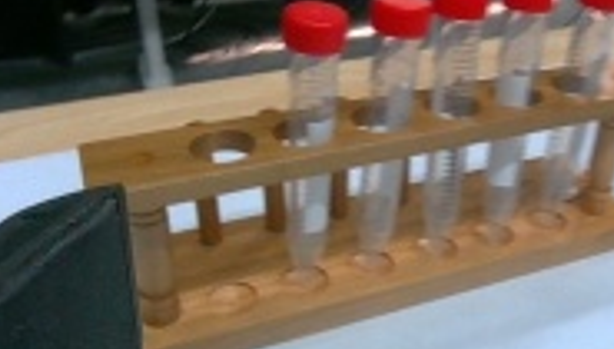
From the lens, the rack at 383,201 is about 29.8 cm away.
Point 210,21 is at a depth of 217.0 cm.
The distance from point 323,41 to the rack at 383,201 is 8.7 cm.
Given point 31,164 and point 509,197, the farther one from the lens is point 31,164.
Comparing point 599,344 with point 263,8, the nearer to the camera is point 599,344.
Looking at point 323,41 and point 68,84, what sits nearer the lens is point 323,41.
